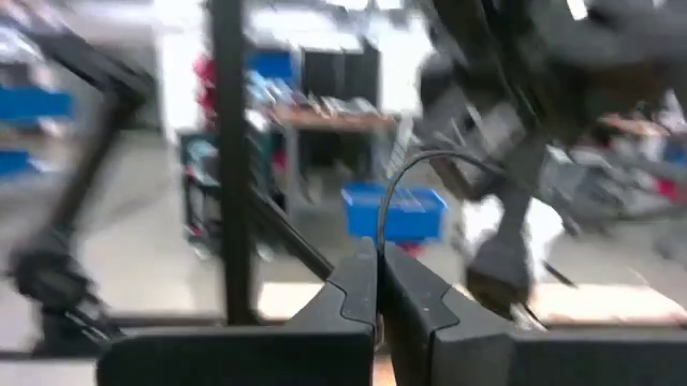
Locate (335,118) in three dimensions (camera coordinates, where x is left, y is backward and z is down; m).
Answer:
(0.061, -2.175, -0.480)

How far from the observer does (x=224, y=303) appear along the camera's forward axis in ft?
1.46

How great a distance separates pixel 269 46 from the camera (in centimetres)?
380.9

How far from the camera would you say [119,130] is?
1.518 feet

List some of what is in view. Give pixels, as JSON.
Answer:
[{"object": "thin wire", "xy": [381, 222]}]

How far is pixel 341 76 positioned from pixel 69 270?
3.52 metres

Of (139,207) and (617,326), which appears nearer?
(617,326)

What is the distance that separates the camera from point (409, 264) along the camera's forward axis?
8.6 centimetres

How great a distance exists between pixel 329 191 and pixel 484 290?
254.5 centimetres

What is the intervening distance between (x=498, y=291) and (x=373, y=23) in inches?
159.82

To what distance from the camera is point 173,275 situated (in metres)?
2.13

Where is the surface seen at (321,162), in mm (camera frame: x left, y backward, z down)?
(223, -3275, -307)

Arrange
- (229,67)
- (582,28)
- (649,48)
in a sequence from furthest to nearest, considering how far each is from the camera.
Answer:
(229,67), (582,28), (649,48)

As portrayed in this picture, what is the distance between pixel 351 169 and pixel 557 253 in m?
1.82

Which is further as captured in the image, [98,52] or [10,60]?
[10,60]

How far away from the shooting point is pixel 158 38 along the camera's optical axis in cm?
453.5

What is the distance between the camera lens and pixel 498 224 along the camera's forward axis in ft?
1.55

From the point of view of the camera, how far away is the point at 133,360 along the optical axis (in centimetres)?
3.5
